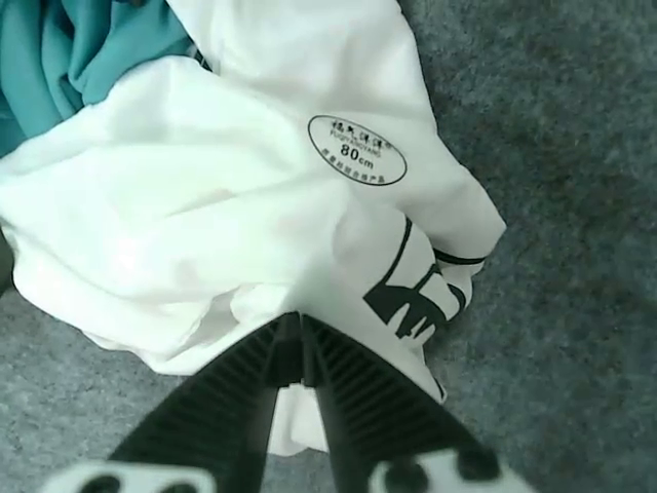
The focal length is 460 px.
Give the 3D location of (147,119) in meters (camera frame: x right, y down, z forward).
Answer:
(-0.058, -0.041, 0.148)

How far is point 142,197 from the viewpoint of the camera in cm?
14.0

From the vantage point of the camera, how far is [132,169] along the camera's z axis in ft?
0.458

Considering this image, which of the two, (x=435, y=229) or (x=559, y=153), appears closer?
(x=435, y=229)

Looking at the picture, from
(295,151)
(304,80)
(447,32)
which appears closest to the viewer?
(295,151)

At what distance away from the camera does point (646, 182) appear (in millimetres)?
195

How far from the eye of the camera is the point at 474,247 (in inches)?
6.48

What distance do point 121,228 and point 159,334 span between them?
0.044 m

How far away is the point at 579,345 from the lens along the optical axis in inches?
8.48

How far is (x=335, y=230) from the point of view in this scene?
11.9 cm

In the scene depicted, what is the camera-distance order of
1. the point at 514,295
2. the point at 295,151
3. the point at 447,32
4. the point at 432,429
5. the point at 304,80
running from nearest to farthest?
1. the point at 432,429
2. the point at 295,151
3. the point at 304,80
4. the point at 447,32
5. the point at 514,295

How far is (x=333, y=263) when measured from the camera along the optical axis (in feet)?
0.400

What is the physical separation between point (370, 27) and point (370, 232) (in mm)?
77

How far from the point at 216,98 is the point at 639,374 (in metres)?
0.224

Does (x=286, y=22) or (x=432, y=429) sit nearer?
(x=432, y=429)

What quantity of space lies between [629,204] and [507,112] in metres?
0.068

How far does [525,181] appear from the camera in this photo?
0.640 ft

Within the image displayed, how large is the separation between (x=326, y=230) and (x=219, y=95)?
0.056 m

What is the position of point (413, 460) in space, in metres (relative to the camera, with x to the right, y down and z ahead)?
(0.014, 0.035, 0.077)

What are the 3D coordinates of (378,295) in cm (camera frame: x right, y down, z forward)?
(1.5, 1.4, 13.5)

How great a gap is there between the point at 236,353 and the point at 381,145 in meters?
0.075

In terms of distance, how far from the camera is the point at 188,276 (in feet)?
0.461

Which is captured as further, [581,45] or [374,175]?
[581,45]
